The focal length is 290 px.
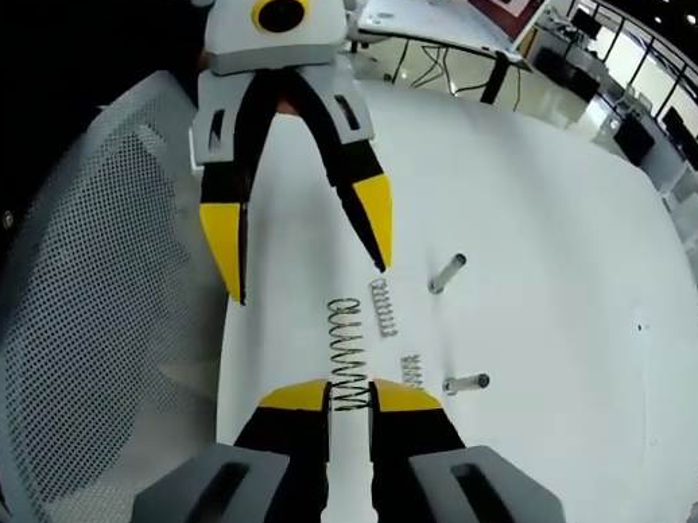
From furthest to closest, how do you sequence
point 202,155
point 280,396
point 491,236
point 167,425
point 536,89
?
point 536,89
point 491,236
point 167,425
point 202,155
point 280,396

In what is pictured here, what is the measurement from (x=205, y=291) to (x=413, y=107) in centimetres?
43.1

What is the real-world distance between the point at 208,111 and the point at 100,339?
0.18m

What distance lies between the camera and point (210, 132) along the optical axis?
12.2 cm

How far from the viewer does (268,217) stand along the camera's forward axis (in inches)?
11.55

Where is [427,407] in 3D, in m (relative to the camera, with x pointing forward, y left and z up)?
(0.082, -0.026, -0.048)

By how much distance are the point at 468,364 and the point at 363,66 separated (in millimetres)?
2534

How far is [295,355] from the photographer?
0.750 feet

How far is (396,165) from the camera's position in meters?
0.35

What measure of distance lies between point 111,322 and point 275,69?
21.2cm

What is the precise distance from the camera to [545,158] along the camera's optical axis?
0.43 m

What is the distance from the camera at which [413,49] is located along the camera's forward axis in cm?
245.0

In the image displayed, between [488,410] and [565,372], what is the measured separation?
11.8 cm

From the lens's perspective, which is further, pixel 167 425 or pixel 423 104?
pixel 423 104

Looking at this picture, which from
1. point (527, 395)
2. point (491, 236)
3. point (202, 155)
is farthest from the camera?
point (491, 236)

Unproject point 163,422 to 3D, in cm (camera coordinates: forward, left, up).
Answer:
(16.7, 14.8, -13.1)

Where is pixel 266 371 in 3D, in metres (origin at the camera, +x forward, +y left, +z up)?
(0.219, 0.068, -0.092)

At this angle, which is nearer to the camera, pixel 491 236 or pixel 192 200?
pixel 192 200

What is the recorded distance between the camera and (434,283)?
26.2 centimetres

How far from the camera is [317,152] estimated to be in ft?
1.15

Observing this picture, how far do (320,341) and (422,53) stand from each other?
3297mm

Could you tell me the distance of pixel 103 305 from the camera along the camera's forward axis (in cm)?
15.3

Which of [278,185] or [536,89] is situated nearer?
[278,185]
